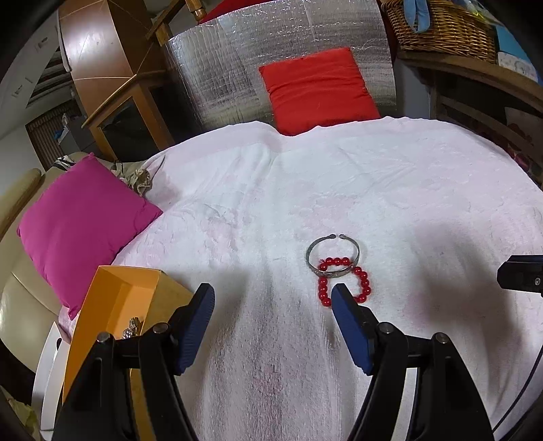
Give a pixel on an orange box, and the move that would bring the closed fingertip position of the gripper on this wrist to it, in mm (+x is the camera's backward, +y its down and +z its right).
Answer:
(112, 299), offset (-151, 85, -286)

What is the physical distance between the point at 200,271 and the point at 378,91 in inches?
40.48

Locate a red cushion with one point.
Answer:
(319,88)

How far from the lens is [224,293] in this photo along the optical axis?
24.6 centimetres

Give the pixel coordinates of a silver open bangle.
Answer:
(311, 253)

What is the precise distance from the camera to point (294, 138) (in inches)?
22.10

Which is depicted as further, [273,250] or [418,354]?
[273,250]

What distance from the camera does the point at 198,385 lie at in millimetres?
166

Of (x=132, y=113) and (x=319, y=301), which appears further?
(x=132, y=113)

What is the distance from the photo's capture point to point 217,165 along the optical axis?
520 millimetres

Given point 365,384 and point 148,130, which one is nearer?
point 365,384

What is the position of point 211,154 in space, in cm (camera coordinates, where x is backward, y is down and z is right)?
(-53.5, -21.9, -16.6)

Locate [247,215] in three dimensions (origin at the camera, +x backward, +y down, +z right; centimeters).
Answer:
(-34.0, -2.8, -3.8)

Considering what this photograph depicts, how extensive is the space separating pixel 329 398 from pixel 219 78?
108.7 centimetres

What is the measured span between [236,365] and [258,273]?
0.378 ft

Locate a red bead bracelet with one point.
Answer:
(322,288)

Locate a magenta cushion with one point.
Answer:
[85,223]

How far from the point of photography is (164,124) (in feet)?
2.431

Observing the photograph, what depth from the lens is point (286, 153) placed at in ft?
1.608

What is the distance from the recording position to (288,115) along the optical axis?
670mm

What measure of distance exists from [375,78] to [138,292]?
3.705 ft

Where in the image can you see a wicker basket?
(441, 30)

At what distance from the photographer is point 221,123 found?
917 mm
